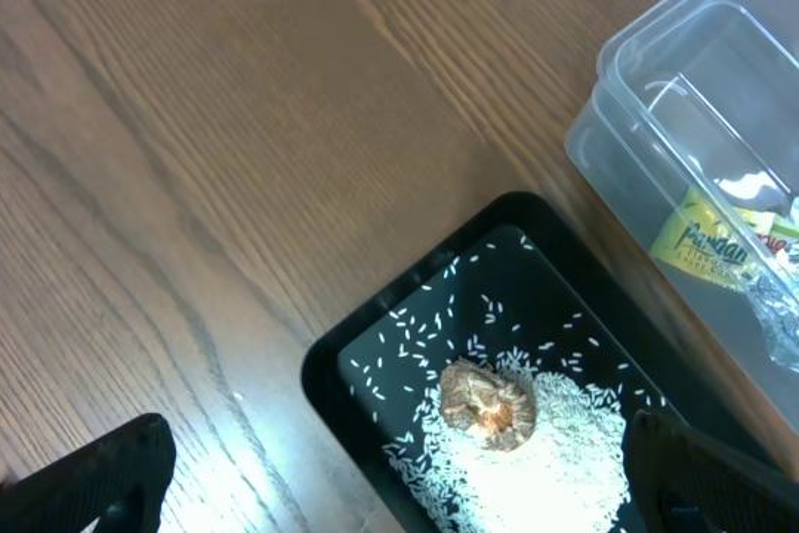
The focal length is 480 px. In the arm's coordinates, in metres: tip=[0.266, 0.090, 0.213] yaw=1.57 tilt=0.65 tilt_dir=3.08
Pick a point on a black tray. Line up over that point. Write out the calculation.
Black tray: pixel (565, 302)
Where the gripper would land: (382, 383)
Gap right in the picture ≈ 0.124 m
Gap up in the picture ≈ 0.054 m
Picture right, in the arm's axes = (cos(yaw), sin(yaw)) = (cos(1.57), sin(1.57)) = (0.001, 1.000)
Picture up, in the arm's axes = (-sin(yaw), cos(yaw)) = (-1.000, 0.001)
Move = gap right · picture right + gap up · picture up = 0.124 · (0.001, 1.000) + 0.054 · (-1.000, 0.001) = (-0.054, 0.124) m
Goal = tip + move = (0.266, 0.090) + (-0.054, 0.124) = (0.212, 0.214) m
Distance to move = √((-0.054)² + 0.124²) = 0.135 m
Lined up already (within 0.02 m)? 0.135 ≥ 0.02, so no
